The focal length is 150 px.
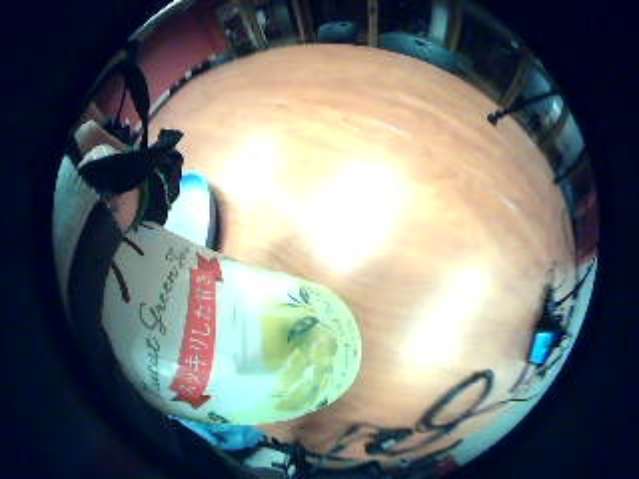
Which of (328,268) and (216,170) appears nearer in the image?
(328,268)

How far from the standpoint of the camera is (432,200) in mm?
146

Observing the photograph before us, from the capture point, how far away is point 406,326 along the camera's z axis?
0.135m

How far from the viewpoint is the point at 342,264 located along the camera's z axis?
6.22 inches

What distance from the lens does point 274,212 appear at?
0.183 metres

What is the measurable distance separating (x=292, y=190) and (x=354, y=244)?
9.8 centimetres

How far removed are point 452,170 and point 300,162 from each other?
196 millimetres

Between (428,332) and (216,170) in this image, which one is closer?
(428,332)

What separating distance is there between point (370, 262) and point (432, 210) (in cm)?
9.2

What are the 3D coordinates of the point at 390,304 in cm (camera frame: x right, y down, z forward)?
(7.0, 7.8, 14.2)

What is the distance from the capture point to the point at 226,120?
23.9 cm

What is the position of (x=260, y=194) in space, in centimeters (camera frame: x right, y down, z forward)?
(-8.6, -4.9, 19.1)

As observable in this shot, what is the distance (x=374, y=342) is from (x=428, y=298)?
7.7 cm

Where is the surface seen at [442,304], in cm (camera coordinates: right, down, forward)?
(13.4, 8.4, 13.1)

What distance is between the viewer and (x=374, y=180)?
15.8 cm

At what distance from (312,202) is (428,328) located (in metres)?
0.202

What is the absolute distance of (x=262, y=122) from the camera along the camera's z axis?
0.208 metres

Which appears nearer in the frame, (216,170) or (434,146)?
(434,146)

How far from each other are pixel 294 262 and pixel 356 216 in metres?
0.086

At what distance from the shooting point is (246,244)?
0.615 ft

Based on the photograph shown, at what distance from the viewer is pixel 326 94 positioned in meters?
0.184
